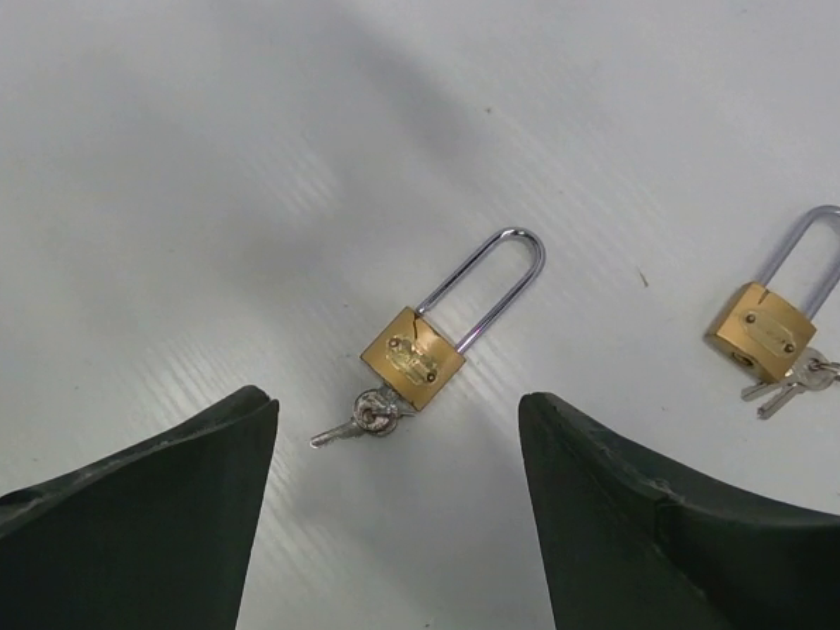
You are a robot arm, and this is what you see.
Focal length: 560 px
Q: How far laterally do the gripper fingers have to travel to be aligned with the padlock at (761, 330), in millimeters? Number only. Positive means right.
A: +133
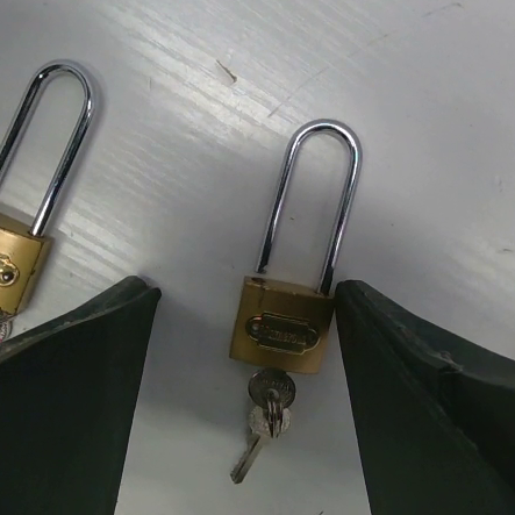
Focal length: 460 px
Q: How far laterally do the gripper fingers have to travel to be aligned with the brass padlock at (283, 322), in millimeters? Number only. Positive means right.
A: +13
